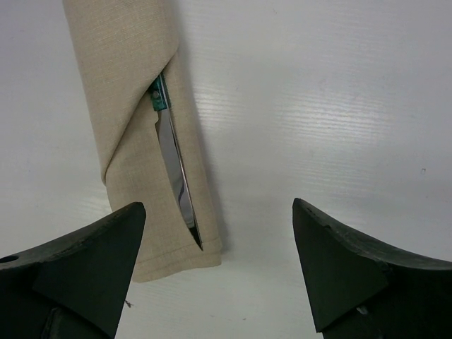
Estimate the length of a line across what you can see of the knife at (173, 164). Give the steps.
Real span ~ 12.2 cm
Edges: (155, 80), (188, 227)
Span in the image = sqrt((188 - 155)**2 + (227 - 80)**2) = 151 px
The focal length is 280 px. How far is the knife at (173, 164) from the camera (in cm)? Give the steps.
Depth = focal length * real span / span in the image = 280 * 12.2 / 151 = 22.6 cm
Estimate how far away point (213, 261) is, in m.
0.238
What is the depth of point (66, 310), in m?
0.078
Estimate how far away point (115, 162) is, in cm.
22.6
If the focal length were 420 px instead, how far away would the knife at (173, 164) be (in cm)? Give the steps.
Depth = focal length * real span / span in the image = 420 * 12.2 / 151 = 33.9 cm
